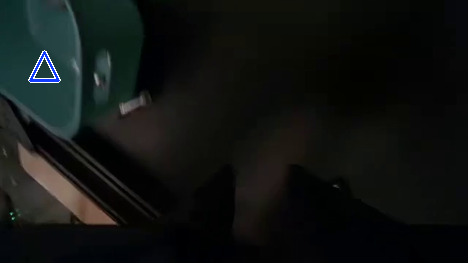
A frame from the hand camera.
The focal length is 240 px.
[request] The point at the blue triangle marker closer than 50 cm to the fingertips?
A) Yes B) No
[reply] A
